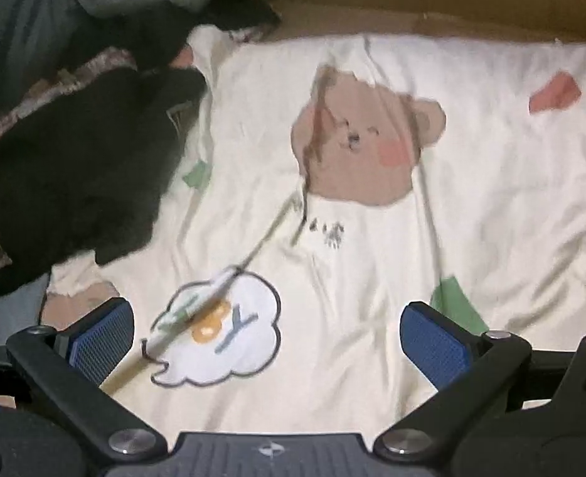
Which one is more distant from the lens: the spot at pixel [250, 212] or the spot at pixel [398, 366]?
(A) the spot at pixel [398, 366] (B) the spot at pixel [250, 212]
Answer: B
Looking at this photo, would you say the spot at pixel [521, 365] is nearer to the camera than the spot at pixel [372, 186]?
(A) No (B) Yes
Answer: B
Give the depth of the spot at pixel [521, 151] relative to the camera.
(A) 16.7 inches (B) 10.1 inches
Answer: A
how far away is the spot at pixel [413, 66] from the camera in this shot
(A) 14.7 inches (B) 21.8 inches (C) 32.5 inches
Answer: B
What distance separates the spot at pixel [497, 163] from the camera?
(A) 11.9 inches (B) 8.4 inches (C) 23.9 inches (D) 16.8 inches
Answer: D
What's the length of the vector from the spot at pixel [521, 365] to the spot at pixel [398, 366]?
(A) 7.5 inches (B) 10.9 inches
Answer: B
